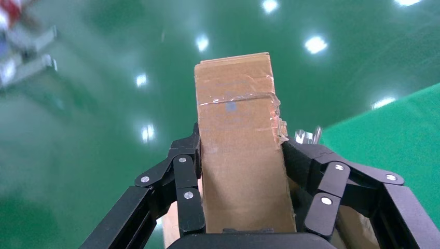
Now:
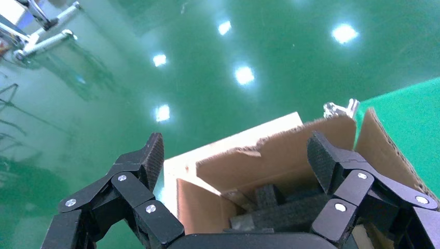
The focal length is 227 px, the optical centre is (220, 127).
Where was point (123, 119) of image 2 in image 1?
[106, 141]
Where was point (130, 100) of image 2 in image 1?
[111, 122]
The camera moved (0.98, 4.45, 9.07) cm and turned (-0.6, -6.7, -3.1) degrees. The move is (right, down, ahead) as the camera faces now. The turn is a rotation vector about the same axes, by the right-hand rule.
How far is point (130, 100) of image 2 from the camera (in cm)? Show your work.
Same point in image 1: (111, 122)
Lens distortion: small
Corrected for the turn = (111, 122) rotated by (0.6, 6.7, 3.1) degrees = (142, 115)
Parallax in y = 115 − 100 = 15 px
Pixels from centre = 115 − 127 = -12 px
Depth = (focal length × move down − pixels from centre × move ahead) ÷ parallax = (227 × 4.45 − (-12) × 9.07) ÷ 15 = (1010.15 − (-108.84)) ÷ 15 = 1118.99 ÷ 15 = 74.6 cm
